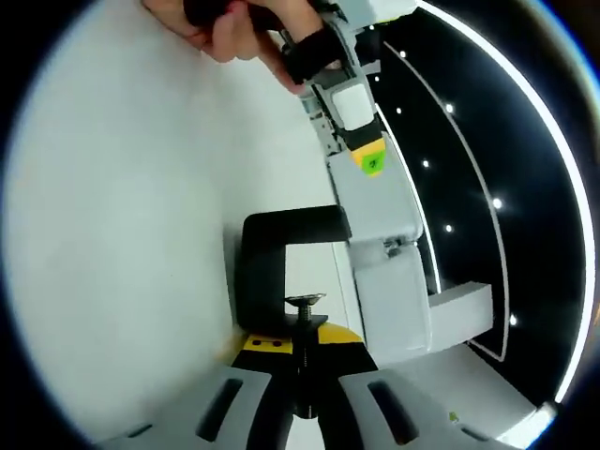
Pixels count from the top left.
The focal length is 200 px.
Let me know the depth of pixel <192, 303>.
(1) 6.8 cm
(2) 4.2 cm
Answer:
1
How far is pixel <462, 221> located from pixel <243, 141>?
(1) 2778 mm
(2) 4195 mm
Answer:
2
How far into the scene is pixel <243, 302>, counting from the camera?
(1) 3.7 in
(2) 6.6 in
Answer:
1
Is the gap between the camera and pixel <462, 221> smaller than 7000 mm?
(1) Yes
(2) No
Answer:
1
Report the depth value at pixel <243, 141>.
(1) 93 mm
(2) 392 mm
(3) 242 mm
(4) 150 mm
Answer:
4
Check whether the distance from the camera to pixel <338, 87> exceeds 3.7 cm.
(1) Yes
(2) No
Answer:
1
